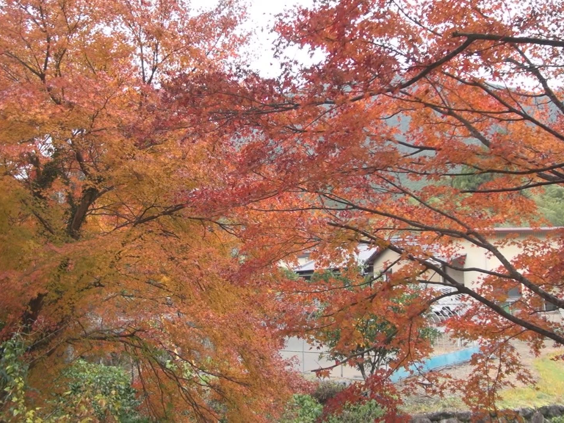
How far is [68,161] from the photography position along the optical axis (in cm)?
739

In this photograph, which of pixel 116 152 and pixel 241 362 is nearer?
pixel 116 152

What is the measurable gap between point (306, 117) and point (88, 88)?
11.5 feet

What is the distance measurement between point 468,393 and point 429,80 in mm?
3871

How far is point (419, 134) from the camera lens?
621cm

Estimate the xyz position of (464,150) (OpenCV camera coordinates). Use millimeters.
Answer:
(1644, -546, 4622)

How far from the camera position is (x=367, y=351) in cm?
605

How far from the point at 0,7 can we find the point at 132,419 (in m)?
8.15

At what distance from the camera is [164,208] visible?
7347mm

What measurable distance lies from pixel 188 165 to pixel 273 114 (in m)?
2.61

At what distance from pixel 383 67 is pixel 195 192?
11.3 ft

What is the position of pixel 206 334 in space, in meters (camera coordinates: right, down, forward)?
(-1.06, 1.73, 7.00)

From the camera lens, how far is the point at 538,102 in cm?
659

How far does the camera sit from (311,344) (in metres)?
8.47

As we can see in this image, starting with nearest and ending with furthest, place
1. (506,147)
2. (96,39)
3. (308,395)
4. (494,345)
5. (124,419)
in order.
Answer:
(506,147) < (494,345) < (96,39) < (124,419) < (308,395)

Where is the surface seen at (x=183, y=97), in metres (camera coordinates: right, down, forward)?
(-0.85, -0.98, 4.29)

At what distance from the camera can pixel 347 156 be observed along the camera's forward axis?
433cm

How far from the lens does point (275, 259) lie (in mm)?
5997

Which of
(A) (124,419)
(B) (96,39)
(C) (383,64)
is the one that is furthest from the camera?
(A) (124,419)

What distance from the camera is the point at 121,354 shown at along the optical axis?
11.0 metres

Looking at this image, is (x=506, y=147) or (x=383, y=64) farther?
(x=506, y=147)

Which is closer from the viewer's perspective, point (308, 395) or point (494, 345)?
point (494, 345)

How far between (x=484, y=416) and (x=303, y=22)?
5.14 metres
